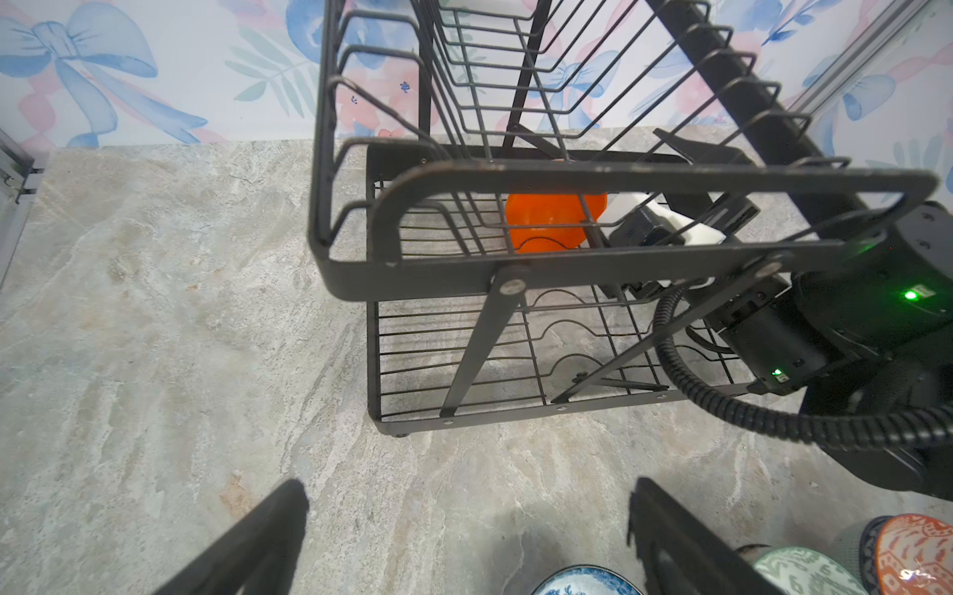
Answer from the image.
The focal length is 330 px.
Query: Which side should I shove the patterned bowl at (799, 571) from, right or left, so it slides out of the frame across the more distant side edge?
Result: right
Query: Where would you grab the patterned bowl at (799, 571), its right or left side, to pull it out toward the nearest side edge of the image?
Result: right
